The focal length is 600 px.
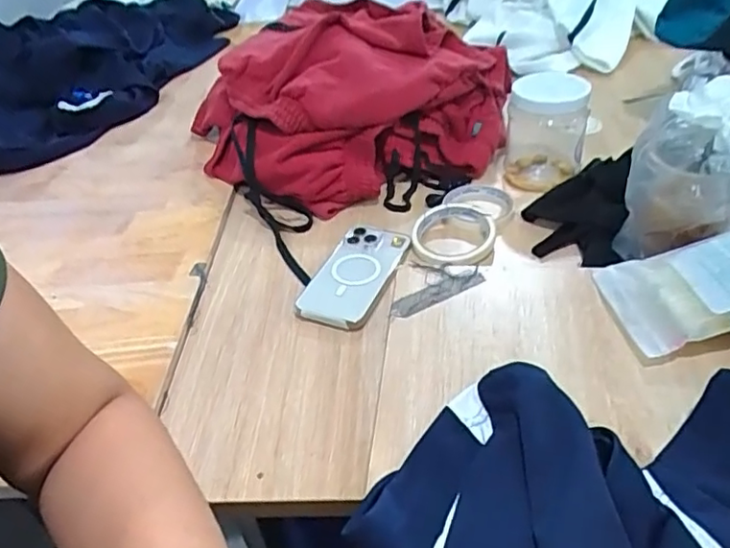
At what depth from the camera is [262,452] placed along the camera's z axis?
1.640 feet

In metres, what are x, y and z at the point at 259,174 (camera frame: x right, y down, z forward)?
(-0.134, -0.127, 0.759)

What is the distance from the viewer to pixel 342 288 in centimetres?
63.9

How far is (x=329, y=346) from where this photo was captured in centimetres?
59.0

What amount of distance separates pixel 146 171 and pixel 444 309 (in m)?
0.54

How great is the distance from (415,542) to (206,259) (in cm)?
44.5

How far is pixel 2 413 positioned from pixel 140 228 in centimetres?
50.9

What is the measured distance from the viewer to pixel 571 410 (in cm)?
41.7

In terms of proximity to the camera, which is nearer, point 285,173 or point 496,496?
point 496,496

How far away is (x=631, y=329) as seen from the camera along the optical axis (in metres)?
0.50

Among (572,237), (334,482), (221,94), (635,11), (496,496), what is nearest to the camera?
(496,496)

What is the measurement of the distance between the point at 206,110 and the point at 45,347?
683 mm

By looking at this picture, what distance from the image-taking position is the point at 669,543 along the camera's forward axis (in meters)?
0.36

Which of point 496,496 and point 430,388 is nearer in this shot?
point 496,496

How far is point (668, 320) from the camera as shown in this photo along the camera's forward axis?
0.49m

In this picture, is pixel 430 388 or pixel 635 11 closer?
pixel 430 388

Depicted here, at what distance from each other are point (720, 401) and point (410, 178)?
0.48 metres

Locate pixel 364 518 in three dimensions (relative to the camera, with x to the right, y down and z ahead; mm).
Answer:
(-1, 144, 351)

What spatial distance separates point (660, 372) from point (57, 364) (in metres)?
0.43

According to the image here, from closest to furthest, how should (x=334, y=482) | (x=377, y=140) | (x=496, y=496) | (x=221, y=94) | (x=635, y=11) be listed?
(x=496, y=496) → (x=334, y=482) → (x=377, y=140) → (x=221, y=94) → (x=635, y=11)

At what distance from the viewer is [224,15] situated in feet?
4.23

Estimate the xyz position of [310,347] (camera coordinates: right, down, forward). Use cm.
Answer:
(-5.4, 7.3, 59.1)

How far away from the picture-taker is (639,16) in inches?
43.06
